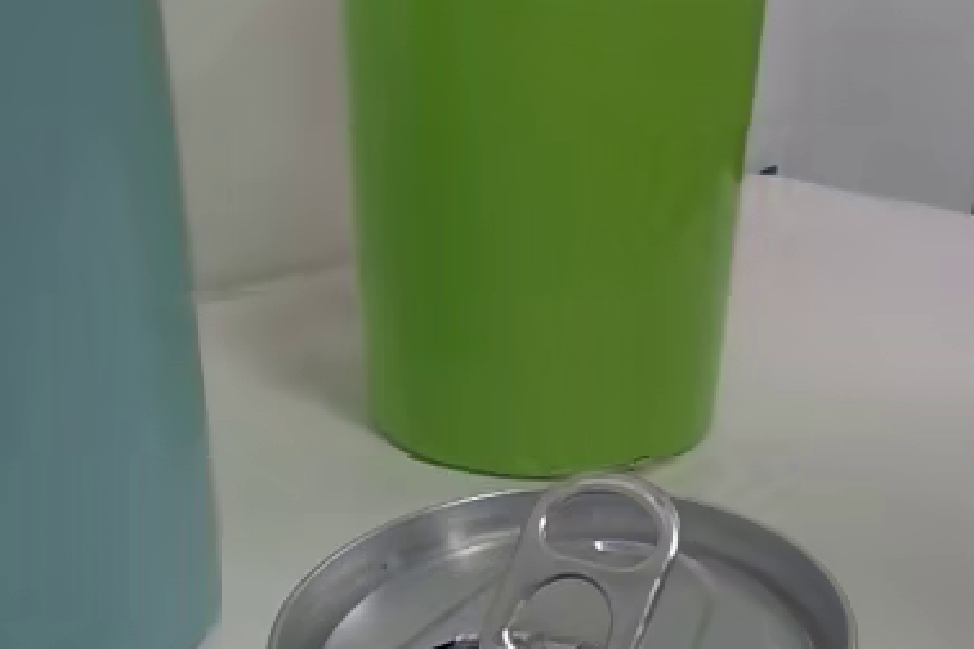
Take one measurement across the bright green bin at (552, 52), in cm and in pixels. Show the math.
Real span ~ 14.0 cm
Opposite edges: (354, 127), (745, 127)
Apparent span = 745 - 354 = 391 px
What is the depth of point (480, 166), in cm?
33.5
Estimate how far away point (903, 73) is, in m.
1.10
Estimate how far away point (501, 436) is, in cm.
37.8
